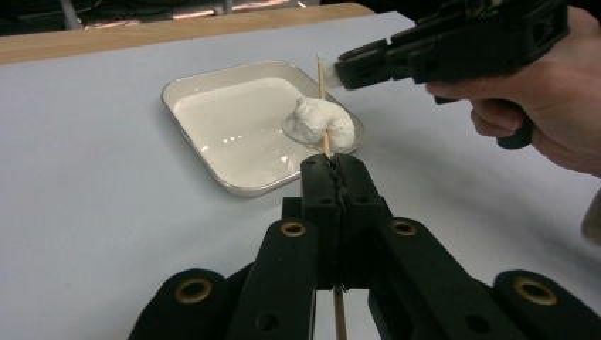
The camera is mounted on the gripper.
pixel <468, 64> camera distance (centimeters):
18
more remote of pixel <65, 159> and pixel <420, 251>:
pixel <65, 159>
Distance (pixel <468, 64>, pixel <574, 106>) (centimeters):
7
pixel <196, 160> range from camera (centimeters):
25
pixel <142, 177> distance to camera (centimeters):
23
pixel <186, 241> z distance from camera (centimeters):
20
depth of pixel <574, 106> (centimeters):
18
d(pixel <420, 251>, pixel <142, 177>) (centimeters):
22
